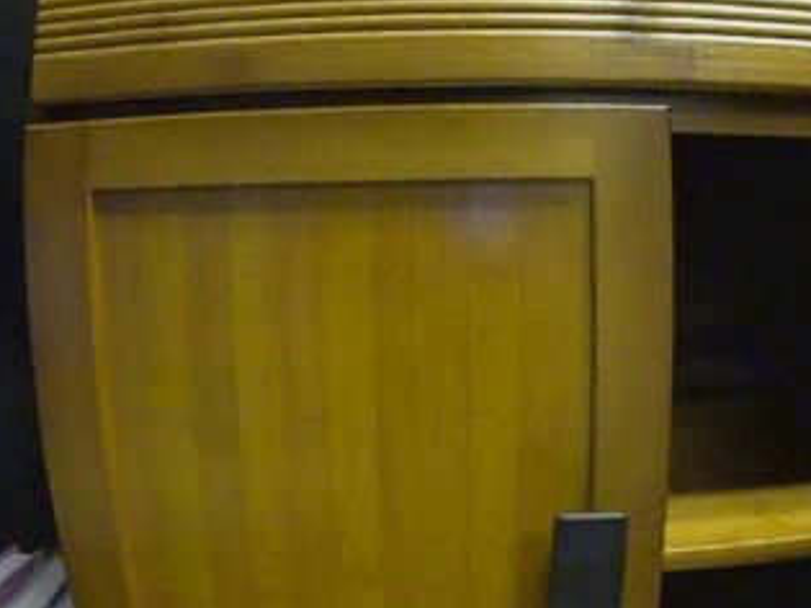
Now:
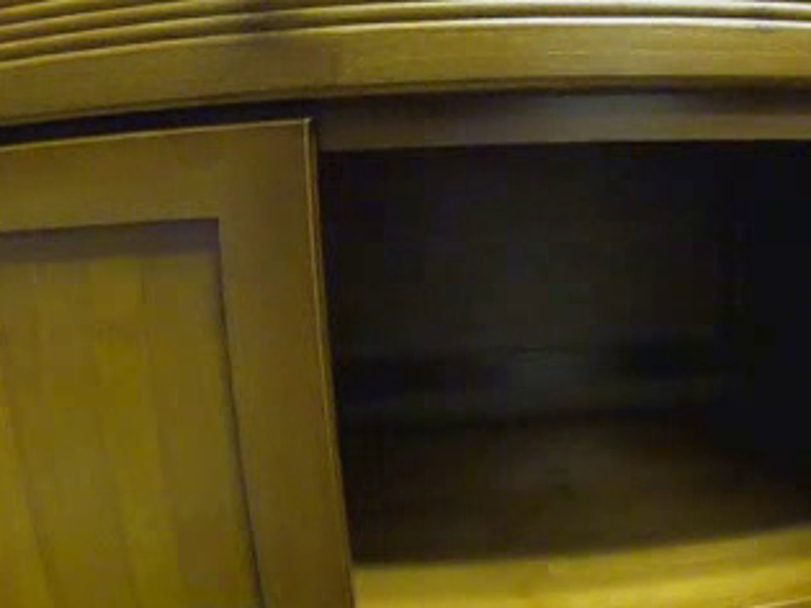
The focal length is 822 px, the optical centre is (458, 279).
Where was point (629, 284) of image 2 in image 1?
[772, 276]
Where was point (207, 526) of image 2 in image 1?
[553, 456]
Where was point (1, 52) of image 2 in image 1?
[392, 23]
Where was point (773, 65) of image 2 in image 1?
out of view
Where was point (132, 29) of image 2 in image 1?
[520, 18]
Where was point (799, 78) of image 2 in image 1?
out of view
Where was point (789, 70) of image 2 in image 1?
out of view
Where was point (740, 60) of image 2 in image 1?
out of view
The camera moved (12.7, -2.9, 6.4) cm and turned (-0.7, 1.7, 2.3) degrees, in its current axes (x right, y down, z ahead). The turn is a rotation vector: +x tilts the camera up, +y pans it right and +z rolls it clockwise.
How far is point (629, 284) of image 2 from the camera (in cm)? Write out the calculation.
Same point in image 1: (772, 276)
Lens distortion: too large to triangulate
Estimated depth ≈ 66.3 cm
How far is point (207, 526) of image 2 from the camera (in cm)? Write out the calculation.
Same point in image 1: (553, 456)
Lens distortion: too large to triangulate
Estimated depth ≈ 28.7 cm
